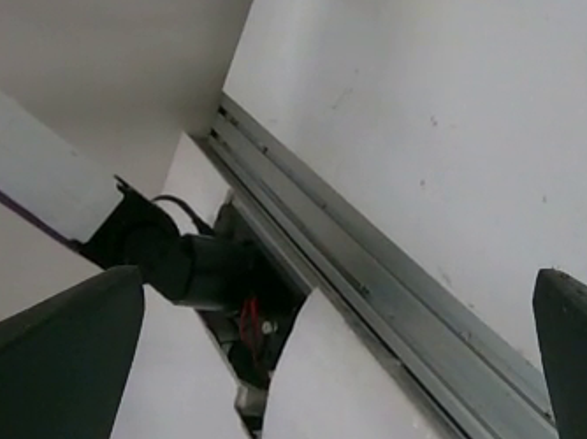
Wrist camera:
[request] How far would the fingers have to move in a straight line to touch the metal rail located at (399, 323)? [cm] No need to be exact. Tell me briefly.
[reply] 31 centimetres in a straight line.
